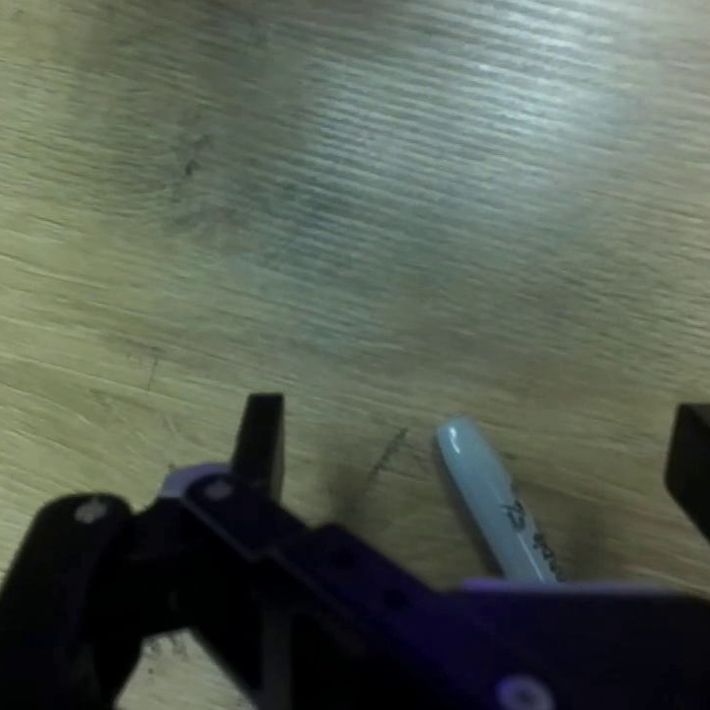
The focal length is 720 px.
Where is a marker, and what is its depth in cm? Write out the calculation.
Position in the image: (476, 471)
Edge pixels: (472, 518), (514, 494)
Size in the image = √((514 − 472)² + (518 − 494)²) = 48 px
True size ≈ 1.4 cm
Distance = focal length × true size ÷ size in the image = 720 × 1.4 ÷ 48 = 21.0 cm
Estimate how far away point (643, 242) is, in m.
0.225
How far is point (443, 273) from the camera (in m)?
0.234
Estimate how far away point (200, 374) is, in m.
0.246
